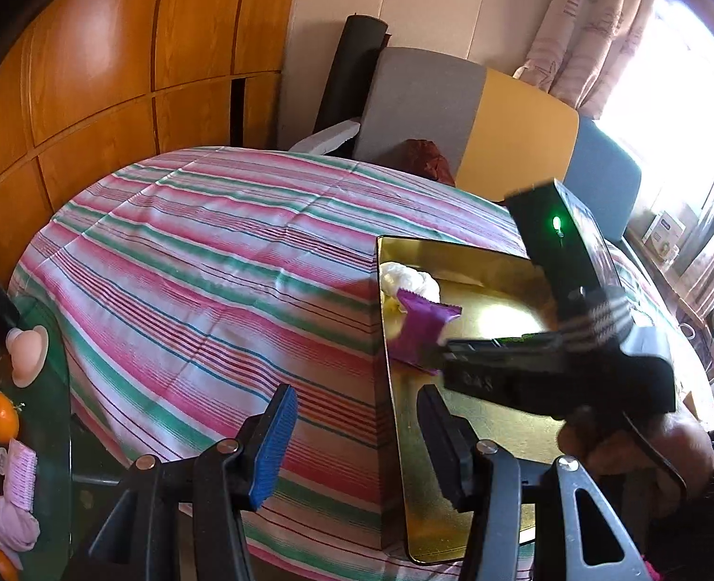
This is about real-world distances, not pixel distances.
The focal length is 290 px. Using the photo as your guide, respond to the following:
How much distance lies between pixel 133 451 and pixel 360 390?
193mm

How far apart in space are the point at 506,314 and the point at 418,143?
80.4cm

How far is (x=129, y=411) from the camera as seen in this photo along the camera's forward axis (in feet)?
0.54

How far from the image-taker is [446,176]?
2.819 feet

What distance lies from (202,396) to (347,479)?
0.413 feet

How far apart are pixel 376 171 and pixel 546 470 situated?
547 millimetres

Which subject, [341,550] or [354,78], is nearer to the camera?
[341,550]

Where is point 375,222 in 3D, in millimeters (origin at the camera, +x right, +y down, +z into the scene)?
(25, -96, 402)

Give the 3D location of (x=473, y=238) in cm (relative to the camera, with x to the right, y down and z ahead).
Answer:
(17.9, -8.2, 41.8)

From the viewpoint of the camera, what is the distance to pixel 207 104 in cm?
76.2

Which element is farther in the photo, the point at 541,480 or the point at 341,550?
the point at 341,550

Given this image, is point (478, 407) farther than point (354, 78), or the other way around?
point (354, 78)

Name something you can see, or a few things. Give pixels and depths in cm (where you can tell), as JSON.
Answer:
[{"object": "shiny gold tray", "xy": [485, 427], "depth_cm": 20.0}, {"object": "packet", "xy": [422, 331]}, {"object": "pink hair roller", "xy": [22, 472]}, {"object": "white crumpled wad", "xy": [410, 279], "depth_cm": 25.2}, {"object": "glass side table", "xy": [48, 408]}, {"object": "lilac cloth", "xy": [12, 521]}]

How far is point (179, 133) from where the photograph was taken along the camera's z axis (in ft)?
2.32

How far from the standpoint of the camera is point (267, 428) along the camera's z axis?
0.274 feet

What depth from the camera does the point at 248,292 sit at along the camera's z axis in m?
0.28

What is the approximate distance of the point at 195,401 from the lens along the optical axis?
0.19 m

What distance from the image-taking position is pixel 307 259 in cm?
32.5
